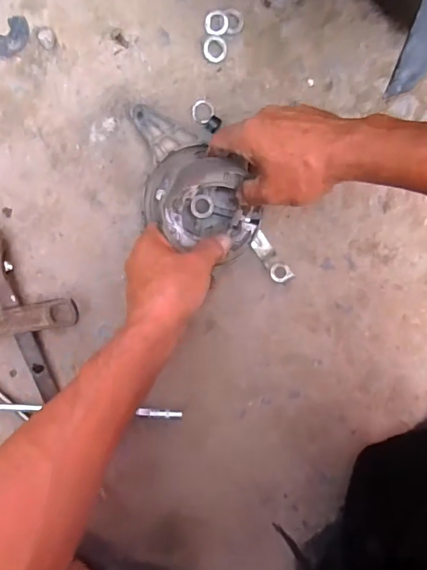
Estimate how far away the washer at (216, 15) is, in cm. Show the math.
Endpoints: (217, 9), (217, 36)
True span ~ 2.8 cm
Span in the image = 36 - 9 = 27 px
Focal length ~ 450 px
Distance = focal length * true span / span in the image = 450 * 2.8 / 27 = 46.7 cm
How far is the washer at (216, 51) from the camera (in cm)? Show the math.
Endpoints: (214, 35), (214, 63)
True span ~ 3.0 cm
Span in the image = 63 - 35 = 28 px
Distance = focal length * true span / span in the image = 450 * 3.0 / 28 = 48.2 cm
